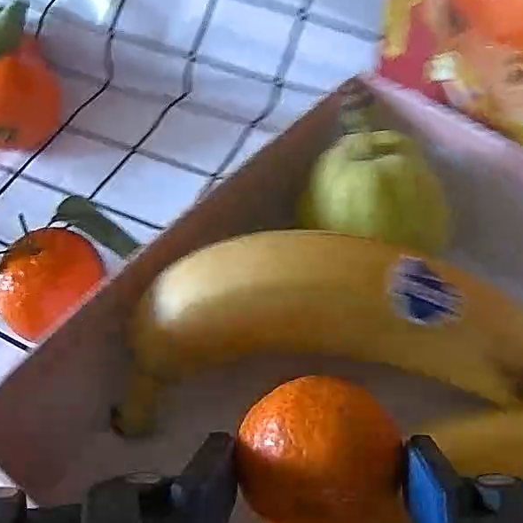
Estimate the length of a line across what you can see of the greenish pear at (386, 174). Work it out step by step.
True size ≈ 4.4 cm
Edge pixels: (317, 160), (441, 185)
Size in pixels = √((441 − 317)² + (185 − 160)²) = 126 px
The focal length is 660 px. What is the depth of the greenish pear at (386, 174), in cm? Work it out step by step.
Depth = focal length × true size / size in pixels = 660 × 4.4 / 126 = 23.0 cm
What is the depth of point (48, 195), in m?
0.299
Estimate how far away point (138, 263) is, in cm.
19.4
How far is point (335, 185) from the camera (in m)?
0.222
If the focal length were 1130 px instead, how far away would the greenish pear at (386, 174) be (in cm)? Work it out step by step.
Depth = focal length × true size / size in pixels = 1130 × 4.4 / 126 = 39.5 cm
